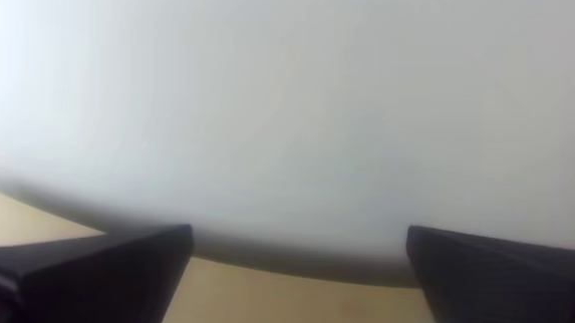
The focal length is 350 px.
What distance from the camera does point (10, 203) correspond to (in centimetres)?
54.0

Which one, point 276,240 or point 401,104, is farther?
point 276,240

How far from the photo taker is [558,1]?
0.294 metres

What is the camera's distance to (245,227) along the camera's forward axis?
0.593 m

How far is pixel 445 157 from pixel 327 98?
0.185 m

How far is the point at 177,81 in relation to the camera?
0.468 metres

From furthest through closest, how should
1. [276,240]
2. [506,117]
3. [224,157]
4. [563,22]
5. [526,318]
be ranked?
[276,240] > [224,157] > [506,117] > [563,22] > [526,318]

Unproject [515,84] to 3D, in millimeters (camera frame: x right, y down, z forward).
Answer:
(295, -98, 370)

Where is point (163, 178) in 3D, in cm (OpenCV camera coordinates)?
(-21.6, 3.0, 57.3)

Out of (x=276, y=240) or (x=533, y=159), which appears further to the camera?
(x=276, y=240)

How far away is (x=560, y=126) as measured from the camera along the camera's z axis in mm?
381

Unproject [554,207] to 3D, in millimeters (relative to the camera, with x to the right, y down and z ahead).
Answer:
(450, 84, 453)

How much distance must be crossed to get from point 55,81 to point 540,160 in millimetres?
827

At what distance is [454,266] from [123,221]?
0.713 meters

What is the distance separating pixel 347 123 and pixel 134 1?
34.5cm

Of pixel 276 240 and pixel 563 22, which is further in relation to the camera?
pixel 276 240

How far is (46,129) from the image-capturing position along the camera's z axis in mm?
588

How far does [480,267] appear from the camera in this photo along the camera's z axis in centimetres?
6.7

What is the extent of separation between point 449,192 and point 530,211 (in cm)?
16.6

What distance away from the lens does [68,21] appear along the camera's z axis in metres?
0.449

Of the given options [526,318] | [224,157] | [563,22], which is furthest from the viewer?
[224,157]

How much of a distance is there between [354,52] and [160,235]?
36.2 cm

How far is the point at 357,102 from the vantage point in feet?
1.415
